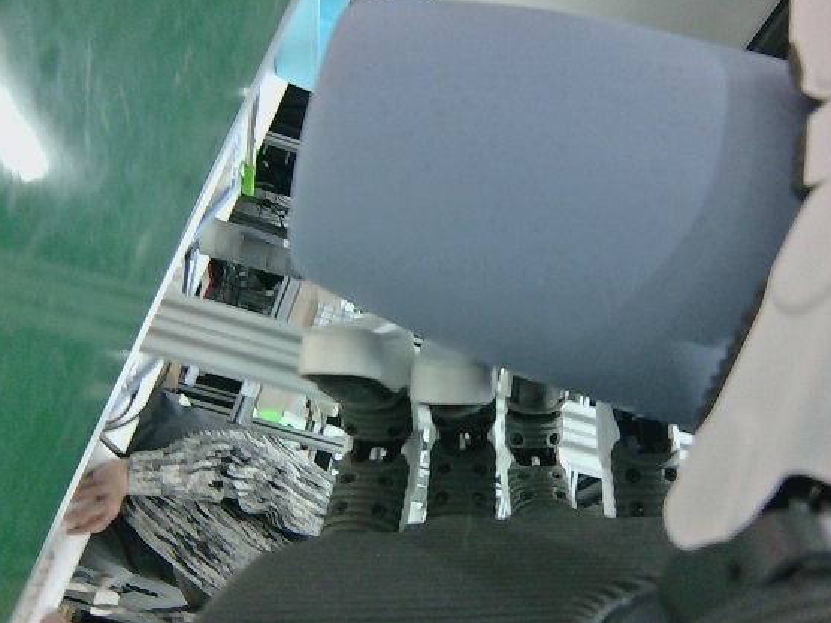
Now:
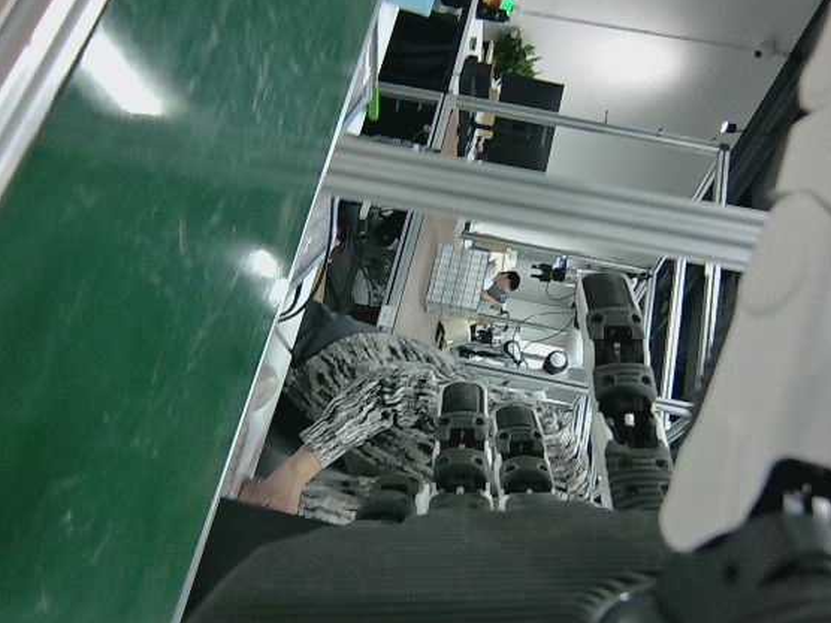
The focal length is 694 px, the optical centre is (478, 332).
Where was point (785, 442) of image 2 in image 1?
moved
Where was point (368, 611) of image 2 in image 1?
on the gripper
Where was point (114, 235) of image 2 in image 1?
out of view
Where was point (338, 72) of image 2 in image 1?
[138, 290]
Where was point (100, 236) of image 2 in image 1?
out of view
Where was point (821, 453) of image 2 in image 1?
moved
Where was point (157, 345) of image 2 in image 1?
out of view
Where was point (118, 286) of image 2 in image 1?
out of view
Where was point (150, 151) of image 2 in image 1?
out of view
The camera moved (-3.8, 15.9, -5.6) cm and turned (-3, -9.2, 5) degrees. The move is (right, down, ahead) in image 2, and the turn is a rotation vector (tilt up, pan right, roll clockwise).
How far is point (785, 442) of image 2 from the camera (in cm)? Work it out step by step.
Match in image 1: it moved, so can't triangulate
Estimated depth ≈ 9.7 cm
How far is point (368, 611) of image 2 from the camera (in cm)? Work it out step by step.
Match in image 1: it moves with the camera, so can't triangulate
Estimated depth ≈ 9.1 cm
